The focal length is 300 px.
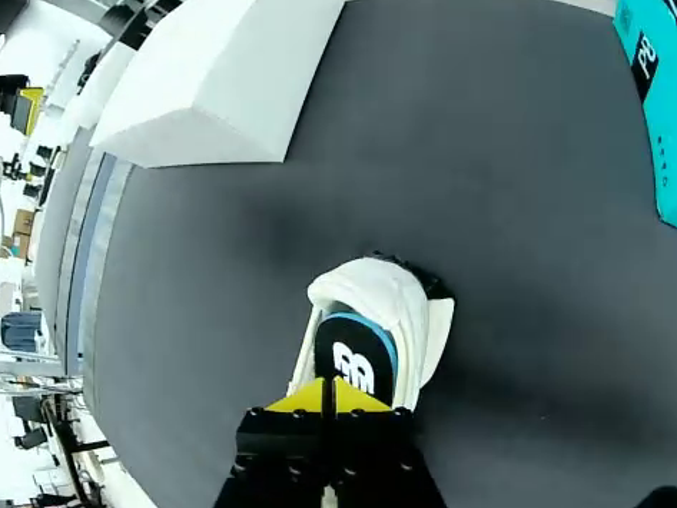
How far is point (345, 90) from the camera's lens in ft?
1.03

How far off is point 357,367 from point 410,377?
0.03 meters

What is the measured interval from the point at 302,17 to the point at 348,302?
34.5cm

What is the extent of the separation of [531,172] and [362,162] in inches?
6.35

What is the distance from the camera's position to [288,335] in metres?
0.29

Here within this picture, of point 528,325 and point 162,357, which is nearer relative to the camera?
point 528,325

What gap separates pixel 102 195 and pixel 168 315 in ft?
2.26

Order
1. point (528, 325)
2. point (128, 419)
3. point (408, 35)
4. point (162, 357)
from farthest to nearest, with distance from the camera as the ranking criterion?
point (128, 419) → point (162, 357) → point (408, 35) → point (528, 325)

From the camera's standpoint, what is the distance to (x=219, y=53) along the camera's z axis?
209 millimetres

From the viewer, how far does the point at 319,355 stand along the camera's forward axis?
0.604ft

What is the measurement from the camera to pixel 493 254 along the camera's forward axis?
0.727 feet

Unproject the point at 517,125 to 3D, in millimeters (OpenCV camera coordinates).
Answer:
(166, -121, 225)

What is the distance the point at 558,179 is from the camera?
0.20m

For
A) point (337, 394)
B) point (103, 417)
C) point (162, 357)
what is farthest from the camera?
point (103, 417)

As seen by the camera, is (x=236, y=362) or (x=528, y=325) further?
(x=236, y=362)

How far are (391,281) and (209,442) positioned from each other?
1.127 ft

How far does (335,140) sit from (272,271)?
0.15m

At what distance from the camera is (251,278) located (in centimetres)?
32.4

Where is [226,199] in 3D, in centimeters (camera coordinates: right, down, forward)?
(-14.3, -7.1, 36.6)

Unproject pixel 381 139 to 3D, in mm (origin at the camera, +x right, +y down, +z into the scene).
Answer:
(43, -115, 284)

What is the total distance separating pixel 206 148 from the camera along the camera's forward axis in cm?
32.4

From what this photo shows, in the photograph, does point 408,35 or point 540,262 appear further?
point 408,35

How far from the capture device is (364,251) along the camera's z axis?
271mm
